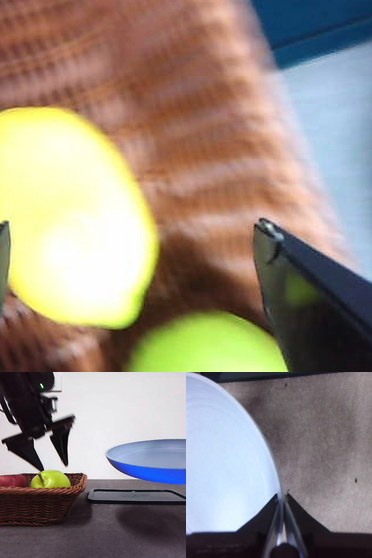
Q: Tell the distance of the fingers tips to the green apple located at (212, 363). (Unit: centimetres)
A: 5.9
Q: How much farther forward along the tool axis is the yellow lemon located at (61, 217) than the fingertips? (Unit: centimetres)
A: 2.6
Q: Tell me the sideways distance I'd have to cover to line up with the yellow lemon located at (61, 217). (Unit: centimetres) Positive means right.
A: -2.2
